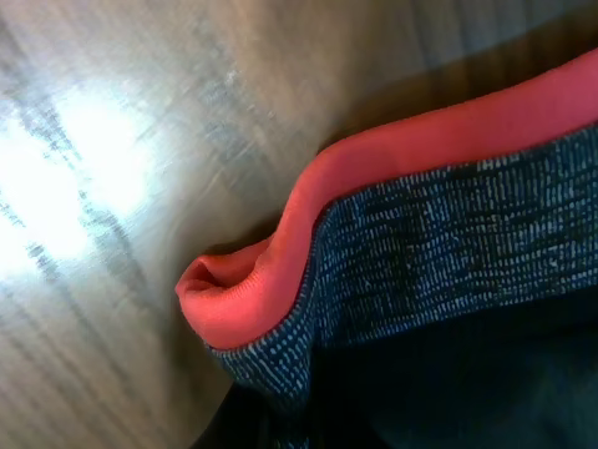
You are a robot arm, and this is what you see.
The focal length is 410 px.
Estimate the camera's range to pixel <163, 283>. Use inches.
3.5 inches from the camera.

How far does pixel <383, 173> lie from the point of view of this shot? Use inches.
About 3.1 inches from the camera.

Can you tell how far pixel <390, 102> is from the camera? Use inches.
3.3 inches or so.

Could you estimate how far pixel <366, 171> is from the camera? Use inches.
Roughly 3.1 inches.

